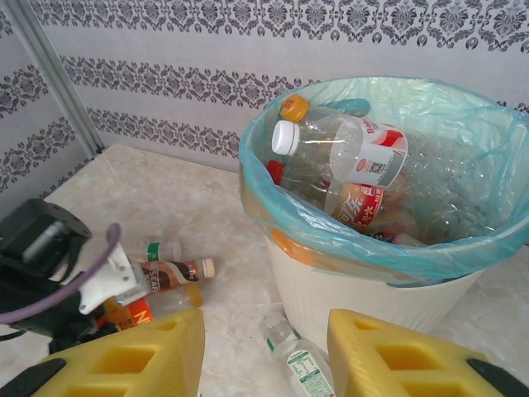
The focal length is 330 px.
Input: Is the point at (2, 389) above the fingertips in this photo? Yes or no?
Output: No.
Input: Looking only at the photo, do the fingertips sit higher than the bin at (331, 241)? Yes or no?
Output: No.
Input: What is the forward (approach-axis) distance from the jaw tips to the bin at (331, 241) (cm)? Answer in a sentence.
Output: Along where the gripper points, the separation between its tips and the bin at (331, 241) is 12.3 cm.
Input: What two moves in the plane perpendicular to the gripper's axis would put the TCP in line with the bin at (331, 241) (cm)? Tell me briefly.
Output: Go 4.6 cm right and 5.1 cm down.
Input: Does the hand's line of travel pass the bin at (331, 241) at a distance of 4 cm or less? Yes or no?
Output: no
